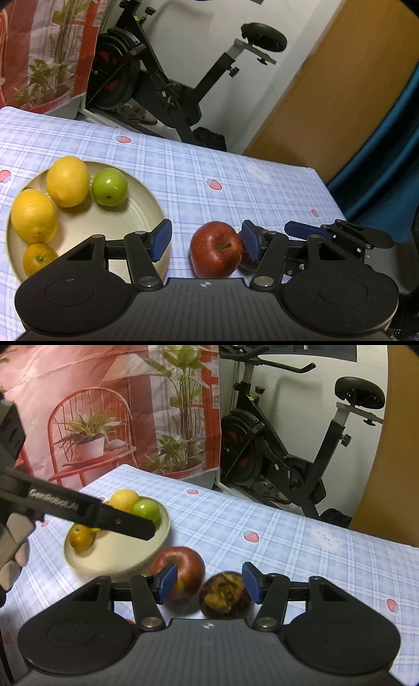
Is the cream plate at column 136, row 198 at a shallower depth than the exercise bike at column 167, row 86? (Y/N)

Y.

From the camera's point of view, how much farther is the wooden door at column 327, row 100 than the green apple at column 109, row 187 in mm?

252

Find which of the spot at column 194, row 155 and the spot at column 357, row 125 lies farther from the camera.

spot at column 357, row 125

What's the z-distance of the red apple at column 215, row 249 from the camera in mm?

188

Guess how far the spot at column 170, row 39 is from the lens. (in mm)

941

Which would the camera see as farther away: the spot at column 279, row 183 or the spot at column 47, row 192?

spot at column 279, row 183

distance camera the spot at column 337, row 63
(in mm)

377

